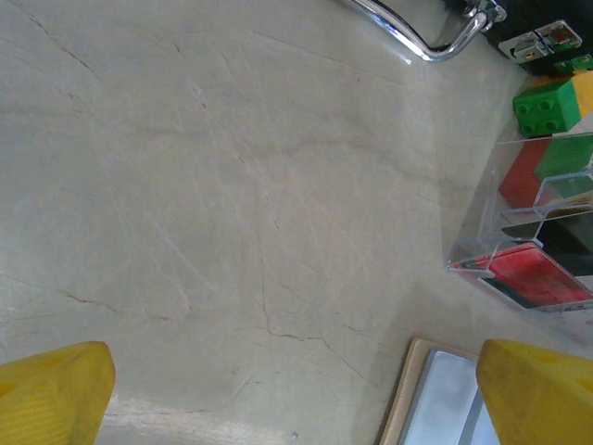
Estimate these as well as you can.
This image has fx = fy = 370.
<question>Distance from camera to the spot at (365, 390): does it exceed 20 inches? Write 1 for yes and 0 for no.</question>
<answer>0</answer>
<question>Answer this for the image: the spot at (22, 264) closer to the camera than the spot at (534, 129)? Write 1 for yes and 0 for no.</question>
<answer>1</answer>
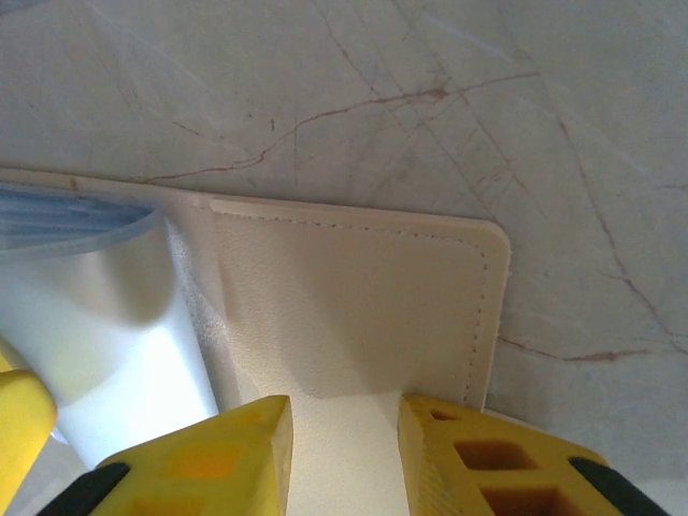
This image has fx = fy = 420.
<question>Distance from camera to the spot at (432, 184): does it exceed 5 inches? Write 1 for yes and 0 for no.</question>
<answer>0</answer>
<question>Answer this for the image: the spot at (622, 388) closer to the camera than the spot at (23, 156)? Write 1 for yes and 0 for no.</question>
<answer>1</answer>
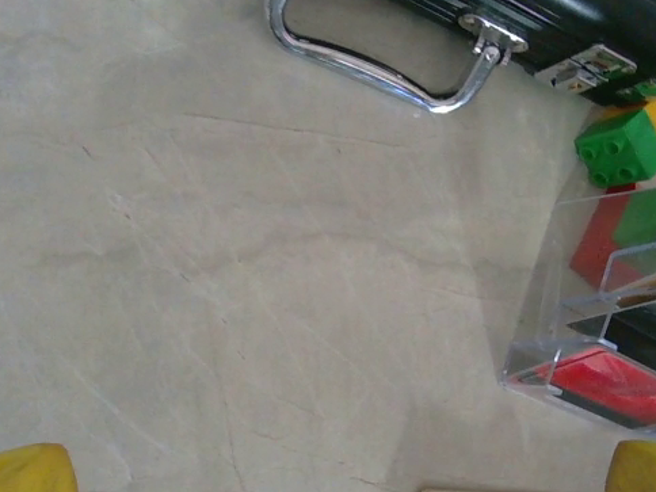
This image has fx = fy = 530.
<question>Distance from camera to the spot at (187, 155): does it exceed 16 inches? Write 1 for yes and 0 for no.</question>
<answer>0</answer>
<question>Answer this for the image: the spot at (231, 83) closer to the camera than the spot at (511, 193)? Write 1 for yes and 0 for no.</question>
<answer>1</answer>
